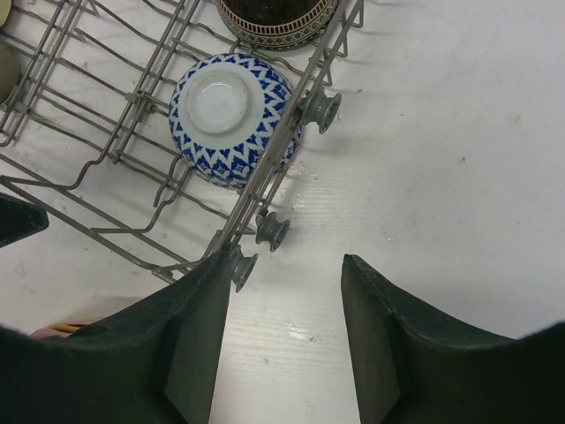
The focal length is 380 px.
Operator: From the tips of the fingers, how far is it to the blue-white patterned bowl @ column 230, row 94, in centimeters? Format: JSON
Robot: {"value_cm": 18.4}
